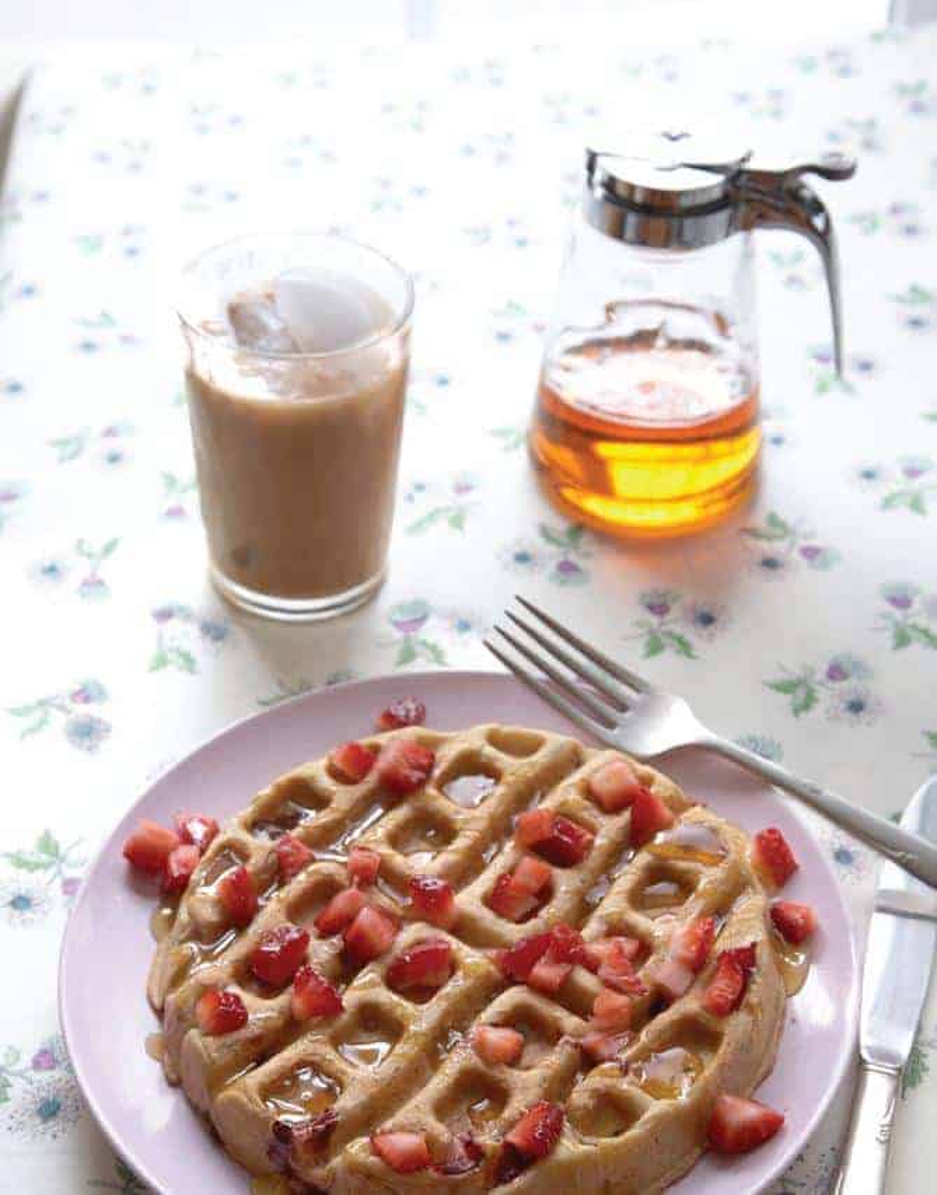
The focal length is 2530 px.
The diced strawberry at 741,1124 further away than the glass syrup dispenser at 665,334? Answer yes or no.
no
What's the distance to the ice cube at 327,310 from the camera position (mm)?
Maybe 825 millimeters.
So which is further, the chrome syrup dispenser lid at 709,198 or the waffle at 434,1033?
The chrome syrup dispenser lid is more distant.
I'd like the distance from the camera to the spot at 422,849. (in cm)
Estimated at 76.5 centimeters.
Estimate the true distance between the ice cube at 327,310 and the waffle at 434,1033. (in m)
About 0.250 meters apart.
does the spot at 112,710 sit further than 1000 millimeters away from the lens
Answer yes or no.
no
